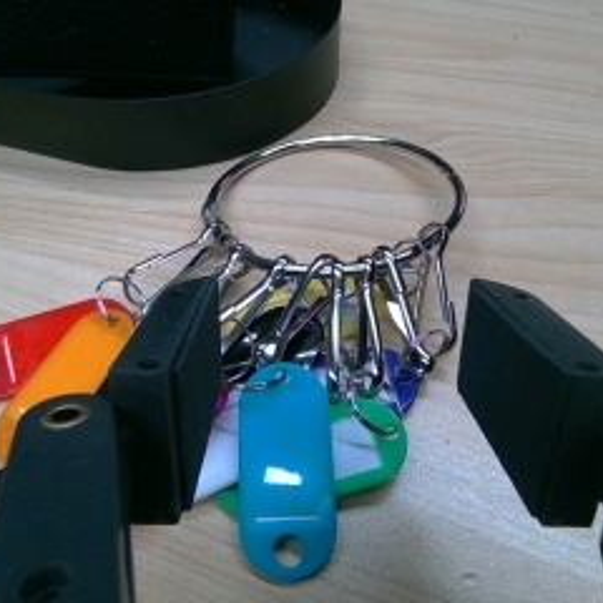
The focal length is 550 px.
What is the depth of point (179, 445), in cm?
7.5
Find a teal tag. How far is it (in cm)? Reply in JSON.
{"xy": [285, 433], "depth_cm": 12.5}
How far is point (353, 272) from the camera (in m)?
0.15
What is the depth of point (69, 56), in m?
0.21
